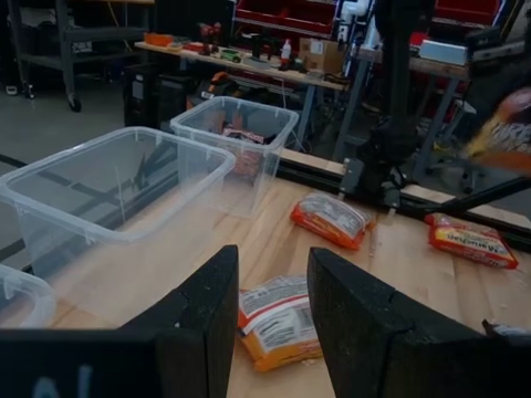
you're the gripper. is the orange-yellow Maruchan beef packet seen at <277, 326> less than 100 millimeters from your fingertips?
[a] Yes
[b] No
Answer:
b
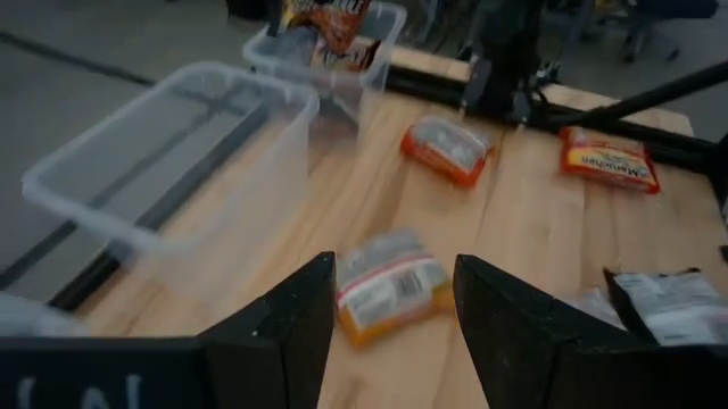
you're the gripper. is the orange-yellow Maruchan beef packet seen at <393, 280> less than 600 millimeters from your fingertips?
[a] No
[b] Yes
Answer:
b
